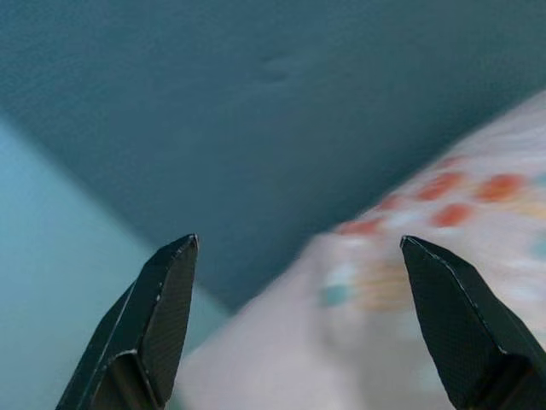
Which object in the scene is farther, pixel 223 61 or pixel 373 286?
pixel 223 61

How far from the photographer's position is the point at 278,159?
16.50 inches

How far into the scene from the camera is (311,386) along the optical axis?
8.71 inches

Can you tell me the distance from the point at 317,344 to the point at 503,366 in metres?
0.185

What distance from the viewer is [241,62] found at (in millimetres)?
351

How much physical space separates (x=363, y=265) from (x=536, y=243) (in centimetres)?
11.1

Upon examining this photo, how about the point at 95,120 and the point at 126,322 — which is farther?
the point at 95,120

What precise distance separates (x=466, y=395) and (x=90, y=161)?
14.10 inches

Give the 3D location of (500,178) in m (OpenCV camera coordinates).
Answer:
(0.179, -0.019, 0.269)

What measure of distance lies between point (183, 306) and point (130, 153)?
0.973 ft

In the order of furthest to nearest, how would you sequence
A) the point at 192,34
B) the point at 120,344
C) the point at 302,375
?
the point at 192,34 > the point at 302,375 > the point at 120,344

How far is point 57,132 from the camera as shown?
1.042 feet

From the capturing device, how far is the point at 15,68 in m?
0.283

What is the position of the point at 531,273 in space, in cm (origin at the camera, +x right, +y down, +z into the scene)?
(14.9, 4.1, 19.7)

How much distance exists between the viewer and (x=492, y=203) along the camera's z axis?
25.0 cm

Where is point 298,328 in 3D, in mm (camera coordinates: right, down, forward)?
(19, 95, 259)

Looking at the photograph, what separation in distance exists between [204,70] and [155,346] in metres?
0.315

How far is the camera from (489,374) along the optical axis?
2.76 inches

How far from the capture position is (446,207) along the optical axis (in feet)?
0.900

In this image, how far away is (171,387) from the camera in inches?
3.22

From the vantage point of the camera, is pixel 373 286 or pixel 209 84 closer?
pixel 373 286

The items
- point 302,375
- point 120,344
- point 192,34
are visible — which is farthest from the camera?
point 192,34

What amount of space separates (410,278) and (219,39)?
0.998 ft
